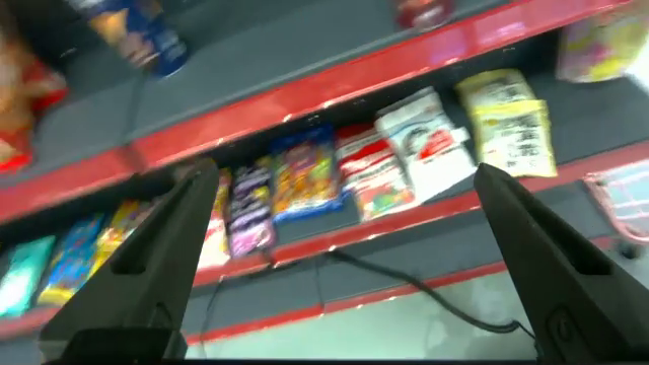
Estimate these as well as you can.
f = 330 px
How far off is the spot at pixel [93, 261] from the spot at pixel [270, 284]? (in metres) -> 0.515
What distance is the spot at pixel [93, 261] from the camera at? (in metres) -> 0.896
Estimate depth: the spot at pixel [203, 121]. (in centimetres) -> 40.8
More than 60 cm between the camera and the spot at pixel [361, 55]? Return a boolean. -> False
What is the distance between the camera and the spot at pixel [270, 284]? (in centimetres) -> 113.9
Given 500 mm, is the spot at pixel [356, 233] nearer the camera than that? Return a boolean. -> False
